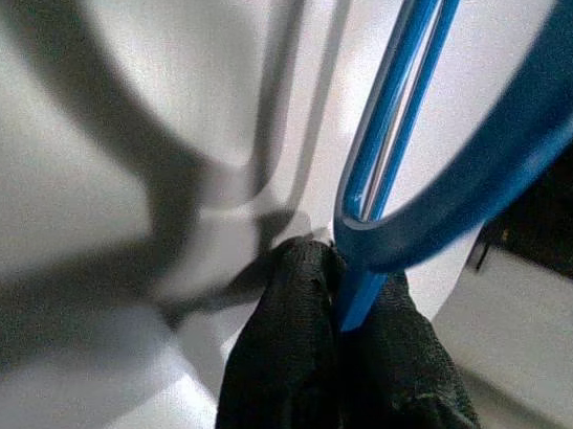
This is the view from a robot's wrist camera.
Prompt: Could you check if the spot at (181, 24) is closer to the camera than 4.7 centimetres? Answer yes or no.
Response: no

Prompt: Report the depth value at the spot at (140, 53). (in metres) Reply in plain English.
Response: From where the picture was taken, the spot at (140, 53) is about 0.059 metres away.

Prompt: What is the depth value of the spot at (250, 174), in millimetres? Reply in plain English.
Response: The spot at (250, 174) has a depth from the camera of 84 millimetres.

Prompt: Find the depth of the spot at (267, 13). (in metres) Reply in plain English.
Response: From the lens, the spot at (267, 13) is about 0.072 metres away.

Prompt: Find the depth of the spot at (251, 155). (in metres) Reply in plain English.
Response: In this image, the depth of the spot at (251, 155) is roughly 0.082 metres.

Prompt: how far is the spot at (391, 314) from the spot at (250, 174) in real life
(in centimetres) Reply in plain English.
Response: The spot at (250, 174) and the spot at (391, 314) sit about 3.8 centimetres from each other.

